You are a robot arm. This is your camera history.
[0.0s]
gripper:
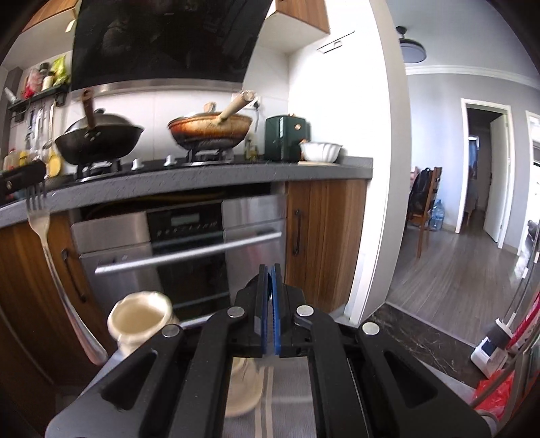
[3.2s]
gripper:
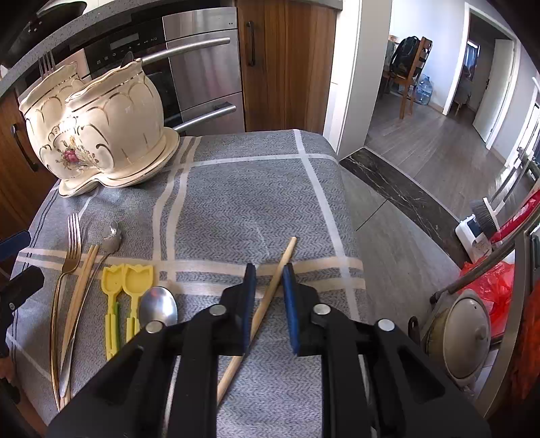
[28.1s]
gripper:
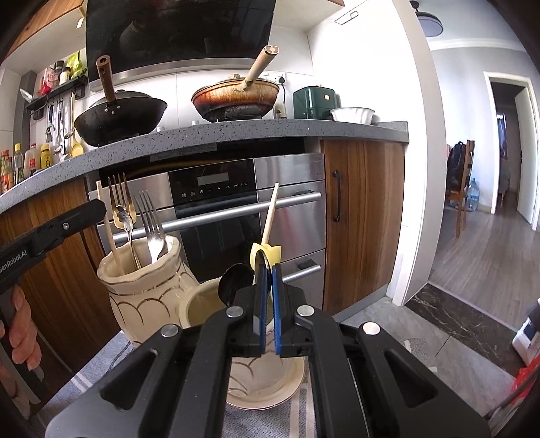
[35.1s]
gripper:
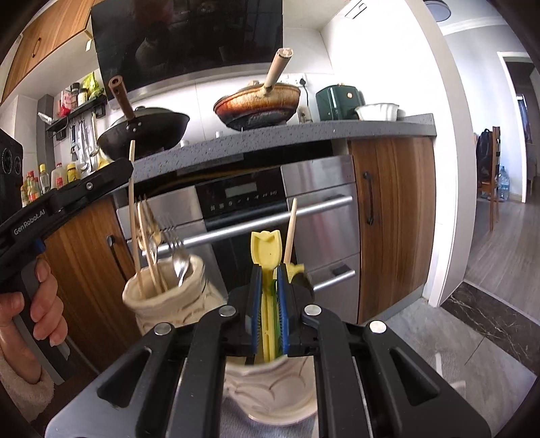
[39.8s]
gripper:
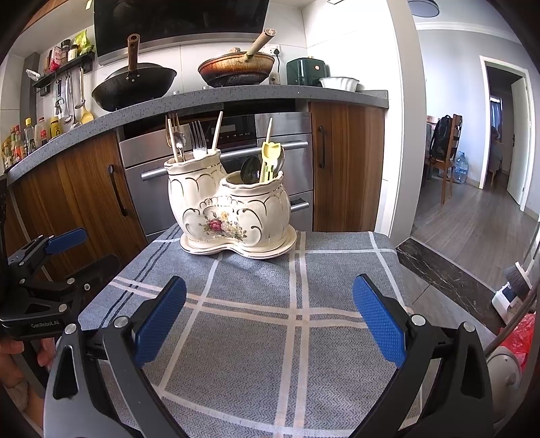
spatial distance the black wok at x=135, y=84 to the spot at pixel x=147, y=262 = 59.8 centimetres
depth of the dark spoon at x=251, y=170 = 28.8 centimetres
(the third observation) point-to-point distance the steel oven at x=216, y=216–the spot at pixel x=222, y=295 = 27.5 centimetres
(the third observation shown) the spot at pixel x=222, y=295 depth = 15.9 centimetres
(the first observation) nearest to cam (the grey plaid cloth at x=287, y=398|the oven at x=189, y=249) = the grey plaid cloth
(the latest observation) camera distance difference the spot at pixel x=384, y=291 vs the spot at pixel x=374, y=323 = 13.4 centimetres
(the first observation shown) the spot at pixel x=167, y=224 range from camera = 45.1 centimetres
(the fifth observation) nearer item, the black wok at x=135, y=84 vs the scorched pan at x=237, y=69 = the black wok
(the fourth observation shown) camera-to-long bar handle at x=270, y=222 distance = 43.0 centimetres
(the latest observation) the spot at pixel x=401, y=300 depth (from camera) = 19.3 centimetres
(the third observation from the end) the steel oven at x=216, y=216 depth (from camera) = 41.6 centimetres
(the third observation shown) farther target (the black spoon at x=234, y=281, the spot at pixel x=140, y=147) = the spot at pixel x=140, y=147
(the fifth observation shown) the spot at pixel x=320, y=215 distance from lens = 81.5 centimetres
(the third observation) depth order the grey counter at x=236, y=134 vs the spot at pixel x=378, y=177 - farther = the spot at pixel x=378, y=177
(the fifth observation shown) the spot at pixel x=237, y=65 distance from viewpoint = 59.4 centimetres
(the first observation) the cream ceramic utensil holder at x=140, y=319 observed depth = 20.6 centimetres
